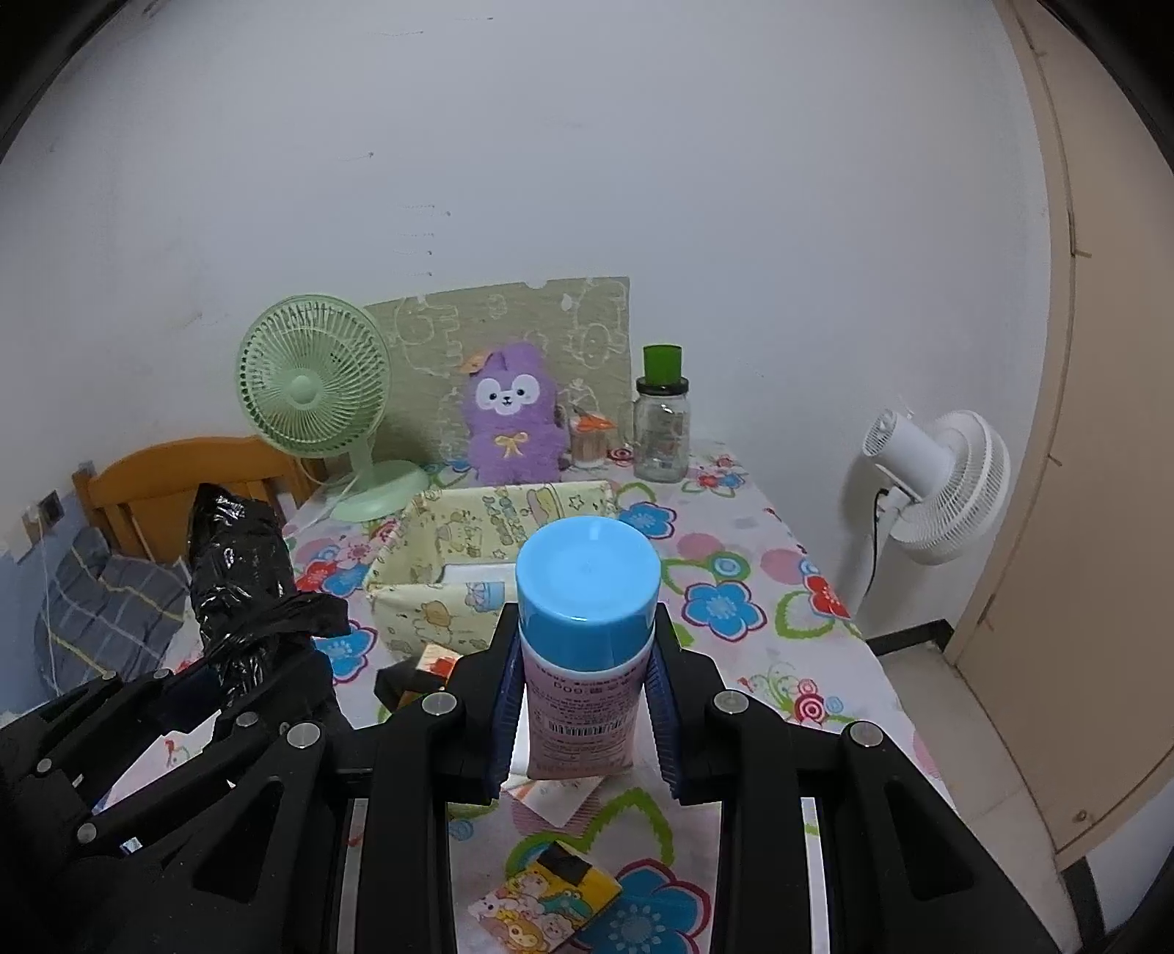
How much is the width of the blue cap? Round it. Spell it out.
One inch
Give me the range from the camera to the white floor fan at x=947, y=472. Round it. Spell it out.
Twenty-three inches
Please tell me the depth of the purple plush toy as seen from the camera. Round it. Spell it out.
Twenty-four inches
